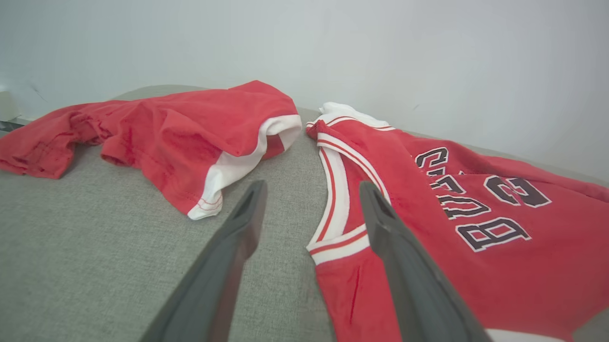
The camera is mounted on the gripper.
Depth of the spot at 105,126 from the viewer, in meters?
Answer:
0.22
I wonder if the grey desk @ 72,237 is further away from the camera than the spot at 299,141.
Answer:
no
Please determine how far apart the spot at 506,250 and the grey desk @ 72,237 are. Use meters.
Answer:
0.34
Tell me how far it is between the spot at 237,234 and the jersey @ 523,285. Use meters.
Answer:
0.22
